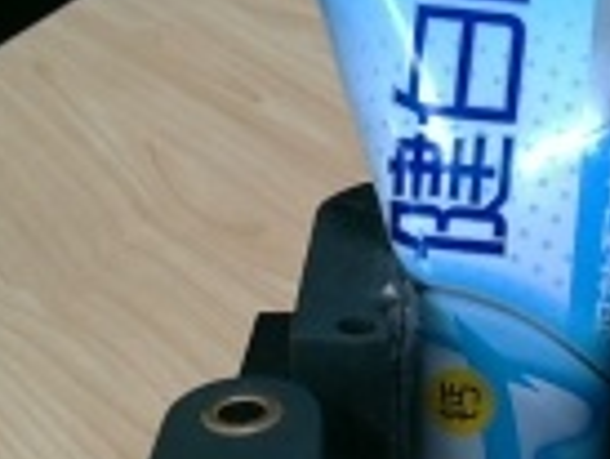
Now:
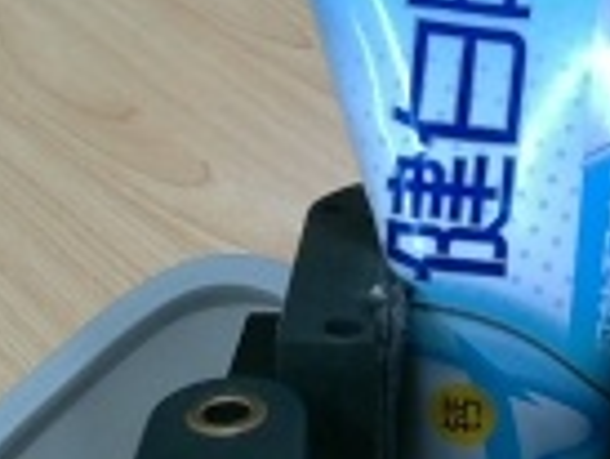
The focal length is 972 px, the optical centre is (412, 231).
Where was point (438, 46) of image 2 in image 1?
moved
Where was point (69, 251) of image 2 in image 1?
[219, 330]
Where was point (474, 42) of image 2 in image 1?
moved
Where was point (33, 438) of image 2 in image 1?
hidden
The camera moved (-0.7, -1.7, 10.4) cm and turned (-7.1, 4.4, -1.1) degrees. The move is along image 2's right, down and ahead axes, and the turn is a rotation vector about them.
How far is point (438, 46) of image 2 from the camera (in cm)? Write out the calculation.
Same point in image 1: it moved, so can't triangulate
Depth ≈ 8.3 cm
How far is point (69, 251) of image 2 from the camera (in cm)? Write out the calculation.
Same point in image 1: (219, 330)
Lens distortion: small
Corrected for the turn = (219, 330) rotated by (7.1, -4.4, 1.1) degrees = (140, 205)
Shift in x = 140 - 69 = 71 px
Pixels from centre = 140 - 412 = -272 px
Depth = (focal length × move right - pixels from centre × move ahead) / shift = (972 × (-0.7) - (-272) × 10.4) / 71 = (-680.4 - (-2828.8)) / 71 = 2148.4 / 71 = 30.3 cm
